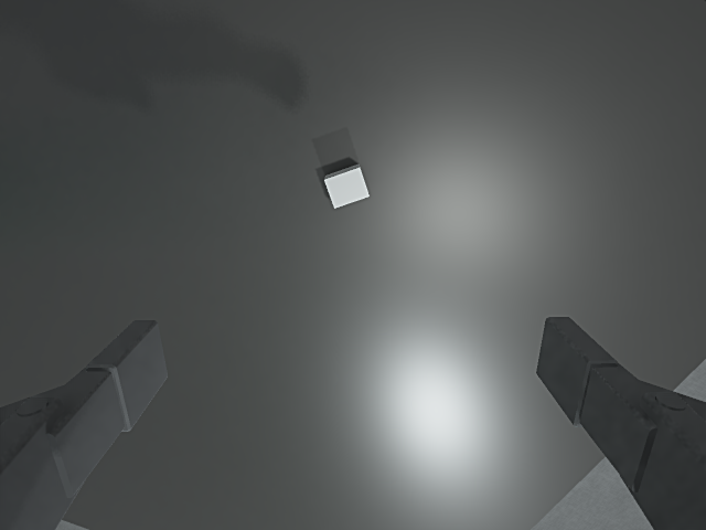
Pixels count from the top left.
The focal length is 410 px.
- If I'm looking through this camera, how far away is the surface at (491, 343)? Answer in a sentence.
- It's roughly 445 mm from the lens.
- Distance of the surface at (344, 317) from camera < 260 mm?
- nope
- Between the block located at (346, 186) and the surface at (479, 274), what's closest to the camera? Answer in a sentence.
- It looks like the block located at (346, 186) is nearer.
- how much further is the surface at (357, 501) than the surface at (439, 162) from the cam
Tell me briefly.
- Estimated 143 mm.
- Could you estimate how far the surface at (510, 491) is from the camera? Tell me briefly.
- Around 520 mm.
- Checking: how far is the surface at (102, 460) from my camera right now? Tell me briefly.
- Close to 490 mm.
